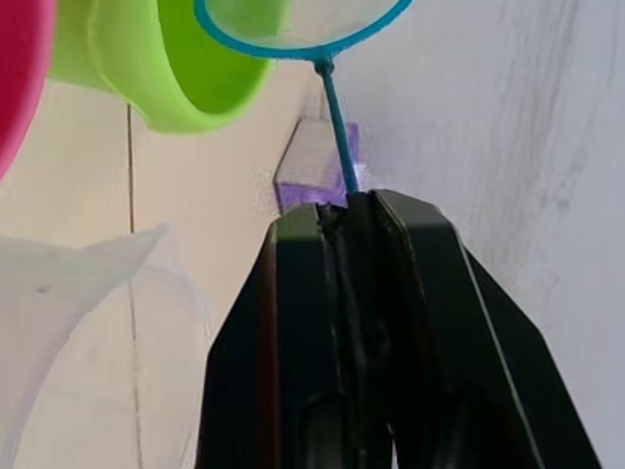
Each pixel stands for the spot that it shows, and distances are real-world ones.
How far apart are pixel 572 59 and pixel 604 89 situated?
47mm

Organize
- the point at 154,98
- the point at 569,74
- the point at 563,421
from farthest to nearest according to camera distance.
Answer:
the point at 569,74 → the point at 154,98 → the point at 563,421

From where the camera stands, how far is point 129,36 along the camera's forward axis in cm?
18.4

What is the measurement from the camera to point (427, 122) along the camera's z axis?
710mm

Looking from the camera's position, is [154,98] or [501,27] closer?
[154,98]

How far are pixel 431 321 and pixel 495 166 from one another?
26.72 inches

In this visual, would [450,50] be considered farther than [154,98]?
Yes

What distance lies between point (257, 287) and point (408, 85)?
2.203 feet

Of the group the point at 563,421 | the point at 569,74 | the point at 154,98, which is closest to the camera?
the point at 563,421

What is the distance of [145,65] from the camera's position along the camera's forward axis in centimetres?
18.9

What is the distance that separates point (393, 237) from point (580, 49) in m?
0.661

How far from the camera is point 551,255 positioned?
71.6cm

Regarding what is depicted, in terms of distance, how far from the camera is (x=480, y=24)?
0.663 m

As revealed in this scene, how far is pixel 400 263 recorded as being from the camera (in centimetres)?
7.0

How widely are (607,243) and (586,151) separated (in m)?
0.111

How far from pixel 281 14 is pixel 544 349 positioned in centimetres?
14.9

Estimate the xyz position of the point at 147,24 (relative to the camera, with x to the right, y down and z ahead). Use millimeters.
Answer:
(-51, -65, 183)

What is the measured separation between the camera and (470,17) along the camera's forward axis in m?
0.664

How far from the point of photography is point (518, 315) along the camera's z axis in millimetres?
65

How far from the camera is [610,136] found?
2.157 ft

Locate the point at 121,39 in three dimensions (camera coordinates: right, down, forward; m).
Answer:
(-0.059, -0.061, 0.185)

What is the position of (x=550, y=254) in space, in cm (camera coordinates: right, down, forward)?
(28.5, 2.3, 71.6)
